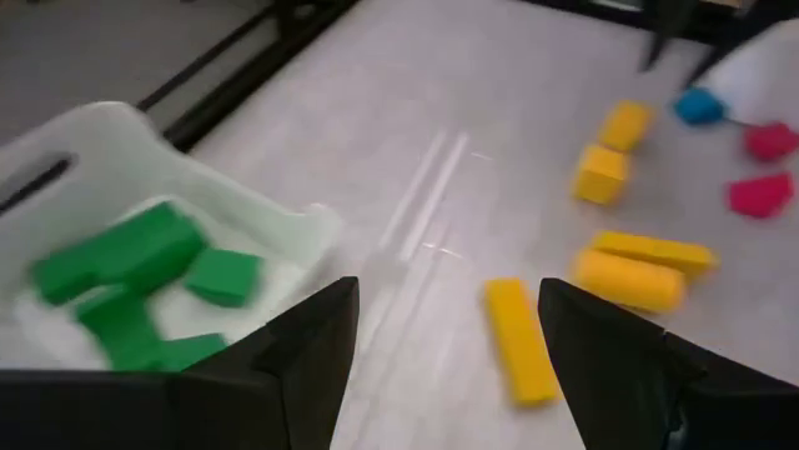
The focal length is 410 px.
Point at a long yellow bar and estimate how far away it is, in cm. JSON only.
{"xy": [521, 338], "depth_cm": 24.1}
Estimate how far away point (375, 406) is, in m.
0.231
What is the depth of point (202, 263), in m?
0.252
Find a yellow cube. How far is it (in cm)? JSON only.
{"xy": [601, 174], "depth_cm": 30.3}
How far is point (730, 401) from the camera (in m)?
0.049
